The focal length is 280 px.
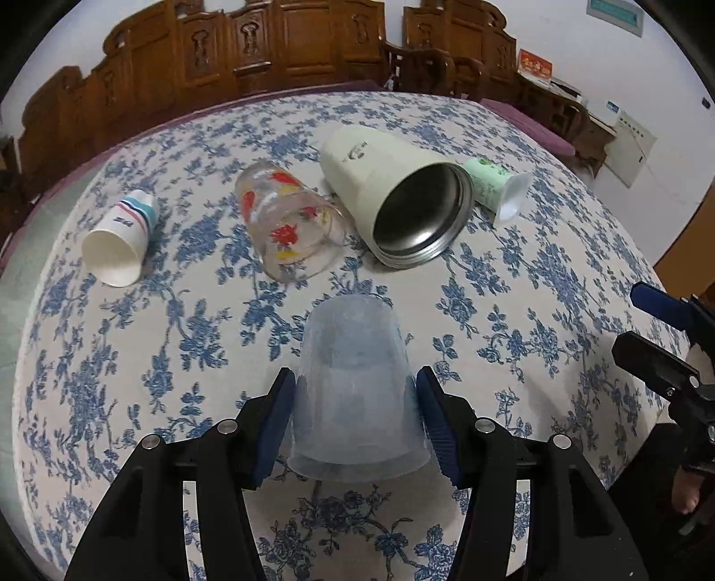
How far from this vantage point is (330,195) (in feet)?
0.874

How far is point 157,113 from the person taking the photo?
749 millimetres

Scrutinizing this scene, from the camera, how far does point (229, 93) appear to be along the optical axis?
0.823 metres

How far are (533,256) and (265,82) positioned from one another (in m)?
1.222

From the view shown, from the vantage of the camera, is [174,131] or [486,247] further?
[174,131]

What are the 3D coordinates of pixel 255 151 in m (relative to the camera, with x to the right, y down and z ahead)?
(-0.144, -0.215, 0.326)

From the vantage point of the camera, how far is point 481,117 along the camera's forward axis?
494 millimetres

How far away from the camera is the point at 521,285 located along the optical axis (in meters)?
0.217

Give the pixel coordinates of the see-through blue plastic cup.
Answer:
[355,393]

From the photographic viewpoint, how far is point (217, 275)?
207mm

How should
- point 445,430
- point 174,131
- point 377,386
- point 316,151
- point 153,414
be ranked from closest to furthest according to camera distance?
point 445,430 < point 377,386 < point 153,414 < point 316,151 < point 174,131

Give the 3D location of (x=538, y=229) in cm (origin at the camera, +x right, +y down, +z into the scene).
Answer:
(21.5, -8.9, 26.6)

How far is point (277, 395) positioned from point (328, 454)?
28mm

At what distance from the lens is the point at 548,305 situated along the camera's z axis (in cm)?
20.7

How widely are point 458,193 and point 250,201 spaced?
0.525 ft

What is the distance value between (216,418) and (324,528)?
9.4 centimetres

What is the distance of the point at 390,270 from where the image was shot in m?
0.216

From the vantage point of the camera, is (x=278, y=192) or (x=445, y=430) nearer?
(x=445, y=430)
